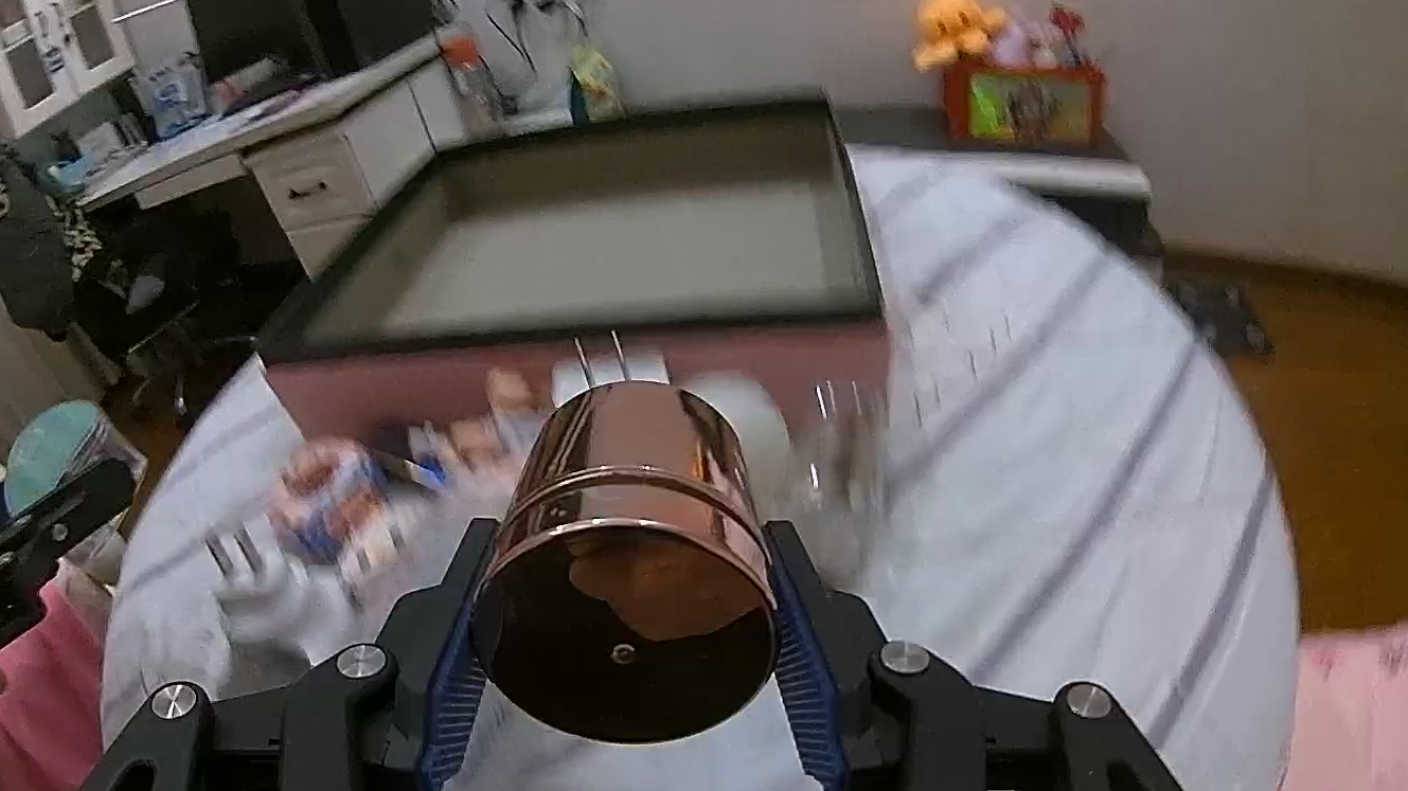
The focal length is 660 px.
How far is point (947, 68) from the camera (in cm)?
104.2
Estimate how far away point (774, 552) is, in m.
0.105
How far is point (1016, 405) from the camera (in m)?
0.226
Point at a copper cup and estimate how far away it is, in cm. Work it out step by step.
Location: (625, 601)
Endpoints: (488, 565), (765, 559)
Size in pixels = sqrt((765 - 488)^2 + (565 - 559)^2) = 277 px
Physical size: about 3.9 cm
Distance = focal length * physical size / size in pixels = 660 * 3.9 / 277 = 9.3 cm
